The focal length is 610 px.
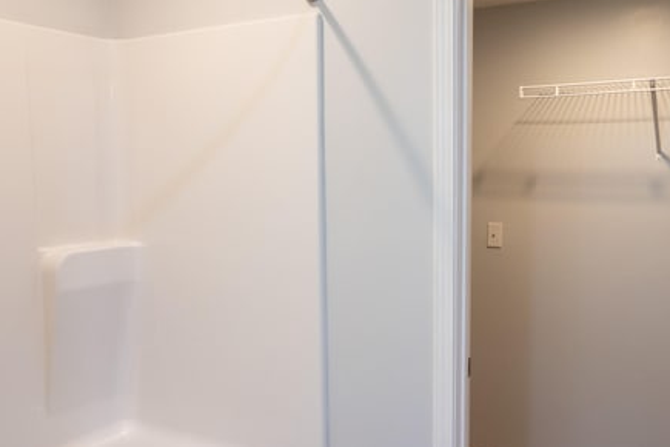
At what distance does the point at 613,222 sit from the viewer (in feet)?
8.86

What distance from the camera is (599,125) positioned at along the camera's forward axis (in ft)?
8.86

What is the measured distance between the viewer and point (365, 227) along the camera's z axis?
5.53 ft

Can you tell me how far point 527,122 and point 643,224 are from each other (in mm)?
714

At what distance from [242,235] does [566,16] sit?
1.87 m

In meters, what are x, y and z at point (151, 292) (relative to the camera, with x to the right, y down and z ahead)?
(-0.63, 0.24, 2.17)

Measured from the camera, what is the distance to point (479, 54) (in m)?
2.99

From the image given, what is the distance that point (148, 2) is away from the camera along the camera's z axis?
211 cm

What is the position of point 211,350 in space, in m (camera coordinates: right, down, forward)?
(-0.40, 0.42, 2.03)

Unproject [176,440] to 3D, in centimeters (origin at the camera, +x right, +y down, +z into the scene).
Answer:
(-54, 74, 213)

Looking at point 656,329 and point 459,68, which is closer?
point 459,68

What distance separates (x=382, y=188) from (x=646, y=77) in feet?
5.43

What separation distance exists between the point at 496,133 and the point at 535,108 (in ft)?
0.72

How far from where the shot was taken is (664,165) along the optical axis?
8.42 ft

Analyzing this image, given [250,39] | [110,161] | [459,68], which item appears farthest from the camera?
[110,161]

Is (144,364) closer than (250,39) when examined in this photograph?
No

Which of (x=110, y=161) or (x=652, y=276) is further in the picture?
(x=652, y=276)

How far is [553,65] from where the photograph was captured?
280 cm

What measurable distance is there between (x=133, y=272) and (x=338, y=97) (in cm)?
100

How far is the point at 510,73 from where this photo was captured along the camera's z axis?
292 cm

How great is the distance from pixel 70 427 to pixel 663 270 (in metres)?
2.44

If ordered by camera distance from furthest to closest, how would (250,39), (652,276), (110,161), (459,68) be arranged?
(652,276) → (110,161) → (250,39) → (459,68)

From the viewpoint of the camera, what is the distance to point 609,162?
2.69 meters
